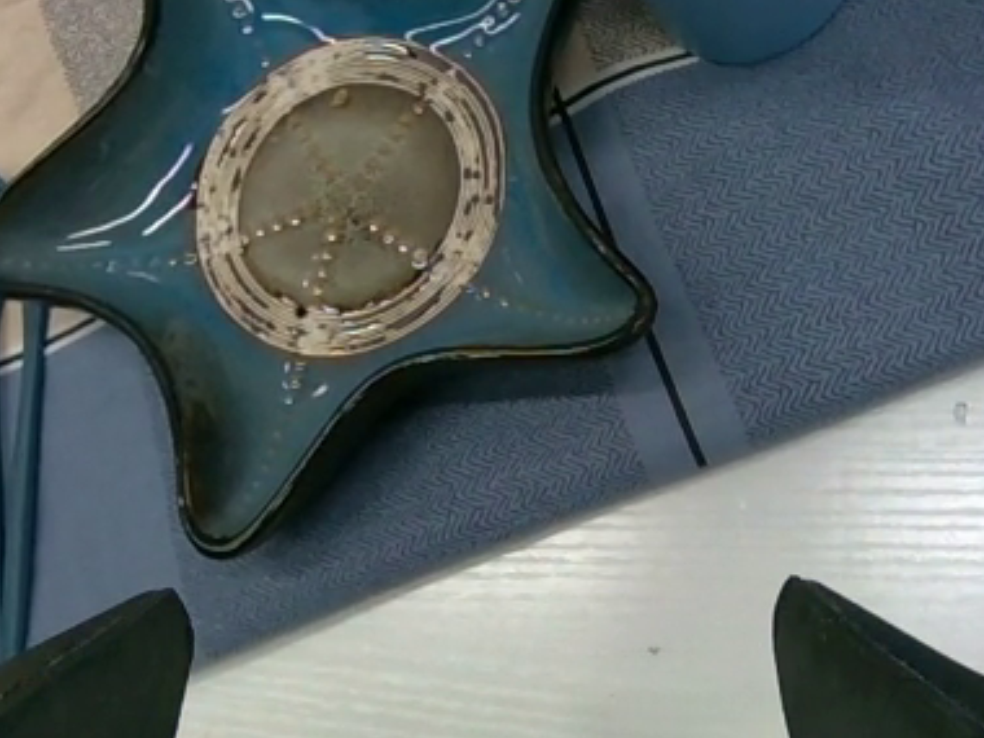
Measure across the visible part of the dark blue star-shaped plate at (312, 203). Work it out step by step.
True size: about 17.5 cm
Edge pixels: (44, 296), (561, 21)
Apparent size = sqrt((561 - 44)^2 + (296 - 21)^2) = 586 px
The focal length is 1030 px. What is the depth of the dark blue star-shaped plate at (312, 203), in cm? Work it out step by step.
Distance from the camera = focal length * true size / apparent size = 1030 * 17.5 / 586 = 30.8 cm
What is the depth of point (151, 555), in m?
0.321
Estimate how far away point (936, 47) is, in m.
0.273
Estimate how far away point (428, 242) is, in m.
0.309
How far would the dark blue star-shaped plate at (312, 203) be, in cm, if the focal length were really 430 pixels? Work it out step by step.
Distance from the camera = focal length * true size / apparent size = 430 * 17.5 / 586 = 12.8 cm
